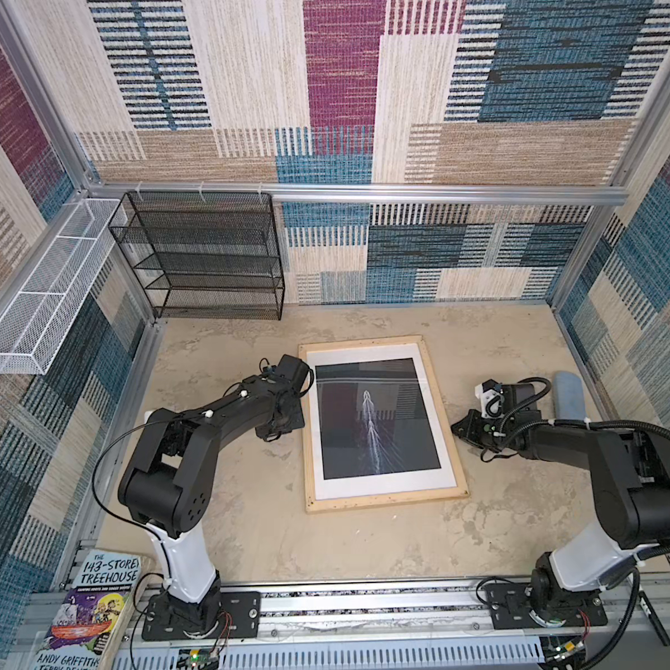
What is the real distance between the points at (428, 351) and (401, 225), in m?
0.33
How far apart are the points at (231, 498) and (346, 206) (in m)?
0.72
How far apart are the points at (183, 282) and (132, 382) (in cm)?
30.8
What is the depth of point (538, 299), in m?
1.28
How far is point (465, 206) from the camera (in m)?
1.04
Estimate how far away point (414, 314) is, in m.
1.24
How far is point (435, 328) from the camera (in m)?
1.20
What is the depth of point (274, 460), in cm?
93.9
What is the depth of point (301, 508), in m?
0.86
